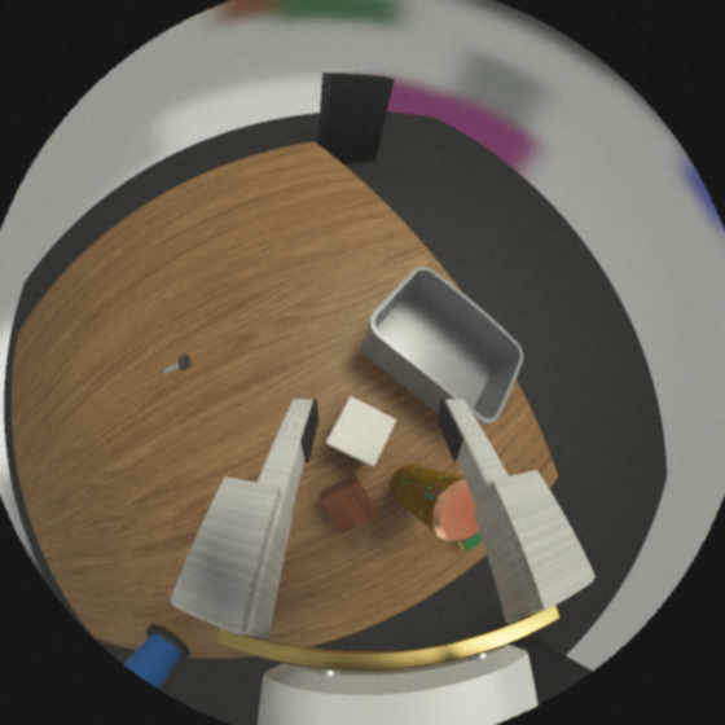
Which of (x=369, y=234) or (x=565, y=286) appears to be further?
(x=565, y=286)

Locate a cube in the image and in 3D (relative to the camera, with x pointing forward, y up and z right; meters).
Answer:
[361,431], at (0.229, -0.068, -0.001)

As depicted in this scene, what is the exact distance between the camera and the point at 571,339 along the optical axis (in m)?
1.535

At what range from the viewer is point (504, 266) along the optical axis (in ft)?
5.317

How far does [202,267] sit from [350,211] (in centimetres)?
28.4

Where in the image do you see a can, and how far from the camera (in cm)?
(436, 500), 14.7 cm

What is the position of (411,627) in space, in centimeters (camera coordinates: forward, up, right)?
(76.5, -156.7, 28.7)

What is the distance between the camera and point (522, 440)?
30.5cm

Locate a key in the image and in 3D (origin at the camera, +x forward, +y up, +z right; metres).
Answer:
(180,365), at (0.265, -0.004, -0.251)

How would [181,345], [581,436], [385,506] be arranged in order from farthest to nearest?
[581,436], [181,345], [385,506]

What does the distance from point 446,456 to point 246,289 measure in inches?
14.36

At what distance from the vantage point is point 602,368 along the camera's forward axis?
1.539 meters

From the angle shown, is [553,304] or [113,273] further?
[553,304]

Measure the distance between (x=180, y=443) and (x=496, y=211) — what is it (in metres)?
2.899

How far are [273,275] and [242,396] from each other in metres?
0.184

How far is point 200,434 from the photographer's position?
0.248m

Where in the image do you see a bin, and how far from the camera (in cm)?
[443,346], 32.7 cm

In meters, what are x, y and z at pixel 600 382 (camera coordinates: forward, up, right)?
(1.477, -0.191, 2.266)

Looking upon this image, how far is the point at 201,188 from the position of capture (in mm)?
380

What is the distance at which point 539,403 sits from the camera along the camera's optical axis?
129.5cm

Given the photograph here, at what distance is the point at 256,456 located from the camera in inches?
9.97
